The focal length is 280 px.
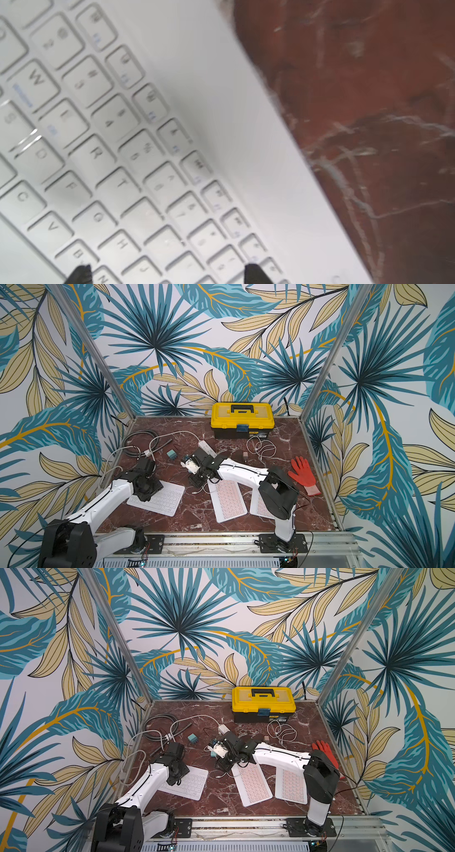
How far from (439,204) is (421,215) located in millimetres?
11

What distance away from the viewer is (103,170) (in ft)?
0.35

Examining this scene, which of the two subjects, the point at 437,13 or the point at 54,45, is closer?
the point at 54,45

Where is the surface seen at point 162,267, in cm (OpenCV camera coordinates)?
(-3.1, 5.5, 13.1)

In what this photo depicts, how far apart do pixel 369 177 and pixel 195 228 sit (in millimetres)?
91

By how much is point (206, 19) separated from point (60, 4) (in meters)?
0.05

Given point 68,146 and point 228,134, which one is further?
point 228,134

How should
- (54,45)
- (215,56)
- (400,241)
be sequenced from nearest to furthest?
(54,45), (215,56), (400,241)

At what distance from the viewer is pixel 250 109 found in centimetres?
12.2

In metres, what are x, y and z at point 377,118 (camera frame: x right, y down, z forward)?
(0.068, -0.011, 0.150)

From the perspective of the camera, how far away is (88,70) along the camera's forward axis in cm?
9.4

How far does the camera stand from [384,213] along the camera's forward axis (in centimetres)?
17.1

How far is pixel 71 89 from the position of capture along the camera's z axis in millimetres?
94

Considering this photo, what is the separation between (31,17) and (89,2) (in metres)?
0.02

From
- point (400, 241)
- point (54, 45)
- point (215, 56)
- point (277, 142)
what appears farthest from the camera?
point (400, 241)

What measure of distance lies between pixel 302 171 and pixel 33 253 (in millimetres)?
124

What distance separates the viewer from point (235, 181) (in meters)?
0.13

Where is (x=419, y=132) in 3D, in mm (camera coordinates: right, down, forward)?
(90, -5, 161)

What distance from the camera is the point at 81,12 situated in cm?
8.8

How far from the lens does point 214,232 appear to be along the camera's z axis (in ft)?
0.44

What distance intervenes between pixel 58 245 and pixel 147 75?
3.09 inches

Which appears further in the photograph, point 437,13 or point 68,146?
point 437,13

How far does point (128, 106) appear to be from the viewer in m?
0.10
